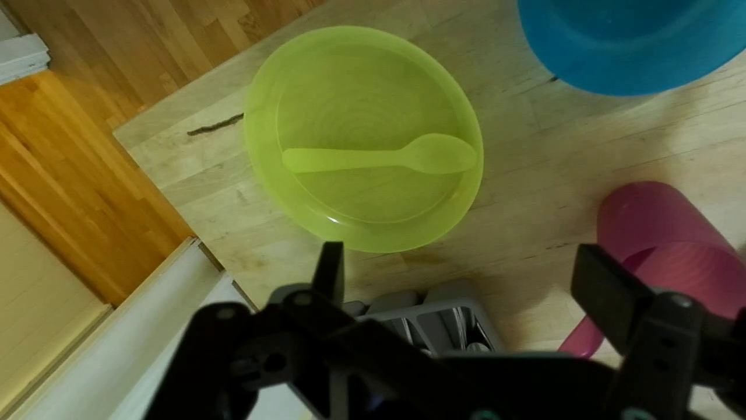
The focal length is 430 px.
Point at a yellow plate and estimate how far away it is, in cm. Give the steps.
Location: (361, 94)
Edge pixels: (277, 48), (450, 230)
Size in the image = sqrt((450 - 277)**2 + (230 - 48)**2) = 251 px
Actual size ~ 18.3 cm
Distance from the camera = focal length * actual size / size in the image = 430 * 18.3 / 251 = 31.4 cm
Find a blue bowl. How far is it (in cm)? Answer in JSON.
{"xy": [630, 53], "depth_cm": 24.9}
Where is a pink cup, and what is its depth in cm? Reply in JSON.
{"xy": [647, 216], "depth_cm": 25.7}
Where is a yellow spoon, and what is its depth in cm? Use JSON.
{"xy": [378, 159], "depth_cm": 32.9}
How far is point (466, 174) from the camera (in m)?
0.31
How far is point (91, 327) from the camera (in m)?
2.23
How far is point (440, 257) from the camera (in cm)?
38.4
